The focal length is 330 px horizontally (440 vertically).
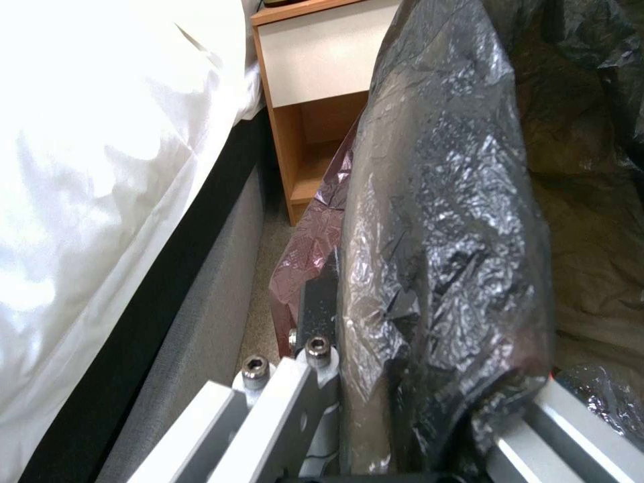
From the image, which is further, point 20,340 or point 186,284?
point 186,284

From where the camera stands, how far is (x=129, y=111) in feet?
1.20

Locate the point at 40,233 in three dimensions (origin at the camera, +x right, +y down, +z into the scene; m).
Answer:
(-0.238, -0.007, 0.278)

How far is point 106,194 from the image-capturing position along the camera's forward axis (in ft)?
1.09

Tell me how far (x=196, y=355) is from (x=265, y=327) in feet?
0.82

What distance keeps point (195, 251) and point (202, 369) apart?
0.14 m

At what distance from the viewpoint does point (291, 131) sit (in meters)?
0.94

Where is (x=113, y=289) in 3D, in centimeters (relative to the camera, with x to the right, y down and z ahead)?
(-21.8, 3.6, 34.5)

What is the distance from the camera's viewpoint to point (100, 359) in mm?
363

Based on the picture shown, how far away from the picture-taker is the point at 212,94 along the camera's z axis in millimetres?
472

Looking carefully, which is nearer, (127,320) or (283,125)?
(127,320)

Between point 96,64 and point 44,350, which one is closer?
point 44,350

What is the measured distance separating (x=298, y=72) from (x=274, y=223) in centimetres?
33.4

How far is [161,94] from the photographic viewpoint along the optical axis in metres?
0.41

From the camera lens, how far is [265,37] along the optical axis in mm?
711

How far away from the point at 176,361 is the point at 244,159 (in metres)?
0.40

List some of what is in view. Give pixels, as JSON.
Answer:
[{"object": "crinkled black liner", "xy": [442, 234]}]

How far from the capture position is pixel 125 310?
39.2cm
